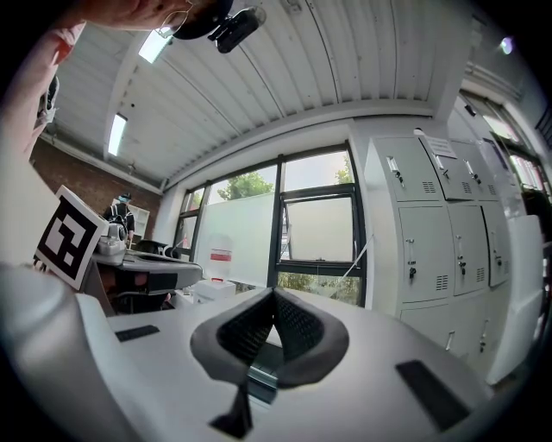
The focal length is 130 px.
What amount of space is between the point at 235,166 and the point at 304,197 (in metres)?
1.37

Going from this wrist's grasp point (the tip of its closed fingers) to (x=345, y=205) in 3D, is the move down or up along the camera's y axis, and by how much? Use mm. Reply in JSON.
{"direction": "up", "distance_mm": 255}

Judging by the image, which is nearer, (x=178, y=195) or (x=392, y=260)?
(x=392, y=260)

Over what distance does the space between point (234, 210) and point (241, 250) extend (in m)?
0.66

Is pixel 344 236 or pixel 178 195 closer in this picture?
pixel 344 236

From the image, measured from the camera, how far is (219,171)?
2246mm

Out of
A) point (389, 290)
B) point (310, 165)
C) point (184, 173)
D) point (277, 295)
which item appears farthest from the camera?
point (184, 173)

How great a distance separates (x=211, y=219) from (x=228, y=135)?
4.722 feet

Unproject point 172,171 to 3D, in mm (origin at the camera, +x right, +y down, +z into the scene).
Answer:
(-2542, -1290, 2620)

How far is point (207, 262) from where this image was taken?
3.700 feet

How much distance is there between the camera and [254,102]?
1.28 meters

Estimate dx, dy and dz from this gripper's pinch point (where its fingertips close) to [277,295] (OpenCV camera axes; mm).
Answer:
(9, 6, -7)

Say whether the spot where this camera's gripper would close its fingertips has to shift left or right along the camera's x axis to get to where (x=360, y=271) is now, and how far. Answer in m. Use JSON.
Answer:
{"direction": "right", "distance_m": 0.774}

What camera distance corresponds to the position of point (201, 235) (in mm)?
2231

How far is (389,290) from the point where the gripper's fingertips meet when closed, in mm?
717

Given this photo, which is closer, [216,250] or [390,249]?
[390,249]

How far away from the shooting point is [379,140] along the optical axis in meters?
0.57

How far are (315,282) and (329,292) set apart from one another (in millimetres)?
170

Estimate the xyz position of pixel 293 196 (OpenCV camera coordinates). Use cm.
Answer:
(22.5, -32.5, 153.9)

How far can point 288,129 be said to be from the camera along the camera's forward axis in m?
1.47

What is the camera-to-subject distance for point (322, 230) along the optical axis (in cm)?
139.8

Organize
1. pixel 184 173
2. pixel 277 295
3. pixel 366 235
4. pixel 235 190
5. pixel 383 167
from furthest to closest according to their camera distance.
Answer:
pixel 184 173 > pixel 235 190 > pixel 366 235 > pixel 383 167 > pixel 277 295

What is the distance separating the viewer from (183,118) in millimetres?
1371

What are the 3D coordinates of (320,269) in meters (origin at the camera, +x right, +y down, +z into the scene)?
(0.440, 0.448, 1.189)

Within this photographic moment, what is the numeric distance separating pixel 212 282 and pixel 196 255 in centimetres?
142.5

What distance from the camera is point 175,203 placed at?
2679 mm

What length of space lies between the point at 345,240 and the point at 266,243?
892 mm
